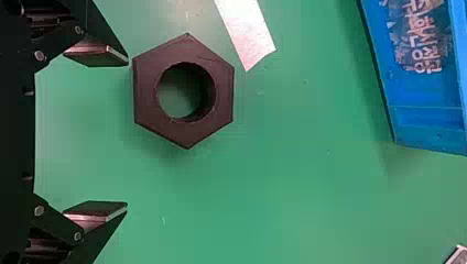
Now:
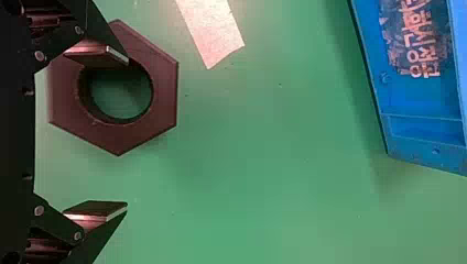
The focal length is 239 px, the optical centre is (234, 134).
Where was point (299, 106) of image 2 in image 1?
[320, 101]
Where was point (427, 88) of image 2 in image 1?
[430, 82]
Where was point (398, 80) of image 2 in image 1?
[403, 76]
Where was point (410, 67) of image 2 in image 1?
[414, 64]
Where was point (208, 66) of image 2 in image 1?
[246, 69]
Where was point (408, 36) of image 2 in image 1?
[413, 38]
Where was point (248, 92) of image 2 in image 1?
[279, 91]
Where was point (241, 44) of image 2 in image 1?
[273, 49]
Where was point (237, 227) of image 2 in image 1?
[271, 210]
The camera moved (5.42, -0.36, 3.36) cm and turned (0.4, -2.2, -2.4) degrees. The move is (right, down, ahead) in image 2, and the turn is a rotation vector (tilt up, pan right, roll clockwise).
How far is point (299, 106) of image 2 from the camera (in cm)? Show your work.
In image 1: (320, 101)
Lens distortion: small
With the camera's turn undone = (320, 101) rotated by (-0.4, 2.2, 2.4) degrees = (332, 106)
Parallax in x = 332 − 299 = 33 px
Pixels from centre = 332 − 234 = 98 px
Depth = (focal length × move right − pixels from centre × move ahead) / parallax = (239 × 5.42 − 98 × 3.36) / 33 = (1295.38 − 329.28) / 33 = 966.1 / 33 = 29.3 cm
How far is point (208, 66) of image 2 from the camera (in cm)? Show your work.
In image 1: (246, 69)
Lens distortion: small
With the camera's turn undone = (246, 69) rotated by (-0.4, 2.2, 2.4) degrees = (258, 71)
Parallax in x = 258 − 208 = 50 px
Pixels from centre = 258 − 234 = 24 px
Depth = (focal length × move right − pixels from centre × move ahead) / parallax = (239 × 5.42 − 24 × 3.36) / 50 = (1295.38 − 80.64) / 50 = 1214.74 / 50 = 24.3 cm
